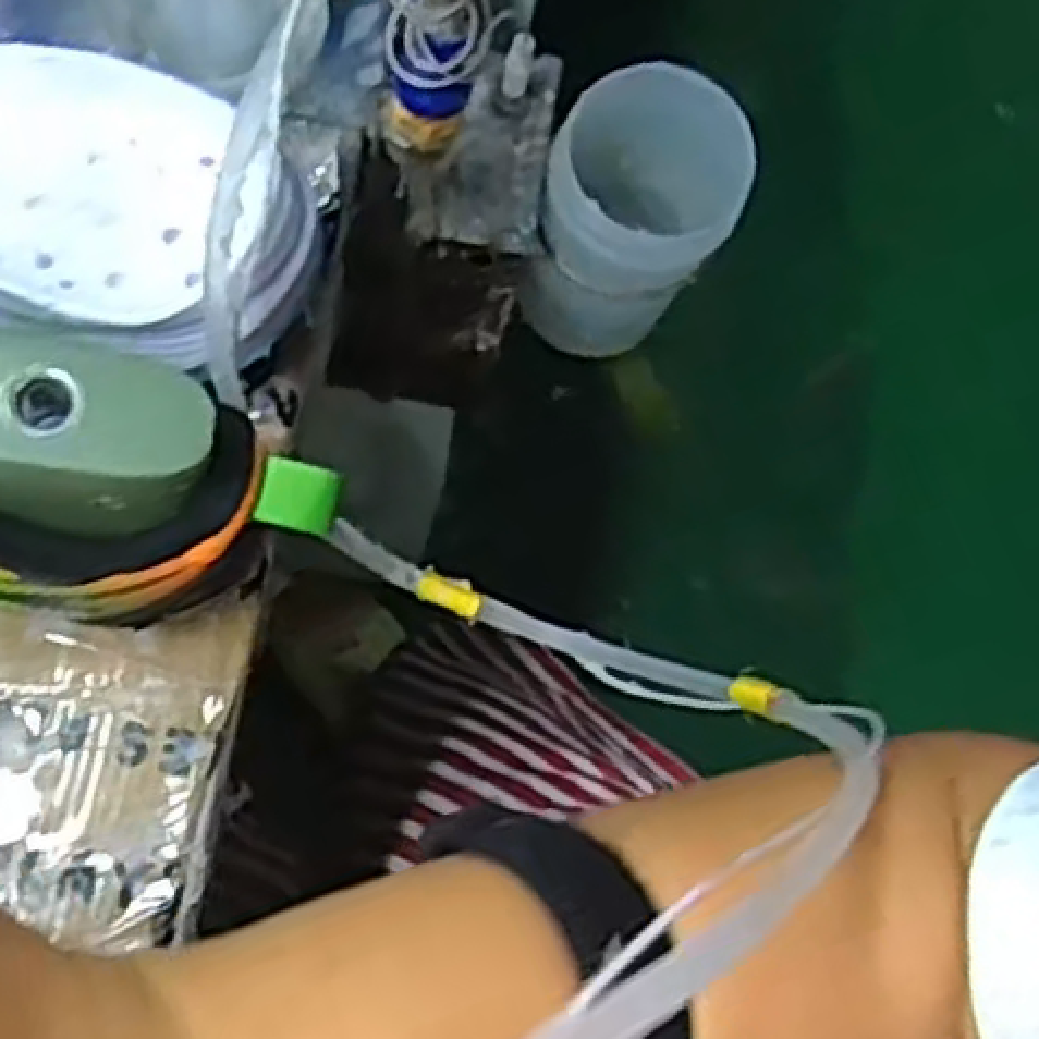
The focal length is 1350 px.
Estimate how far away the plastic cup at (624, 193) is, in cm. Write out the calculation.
Endpoints: (701, 72), (561, 352)
Actual size ≈ 12.6 cm
Size in pixels = √((701 − 561)² + (352 − 72)²) = 313 px
Depth = focal length × actual size ÷ size in pixels = 1350 × 12.6 ÷ 313 = 54.3 cm
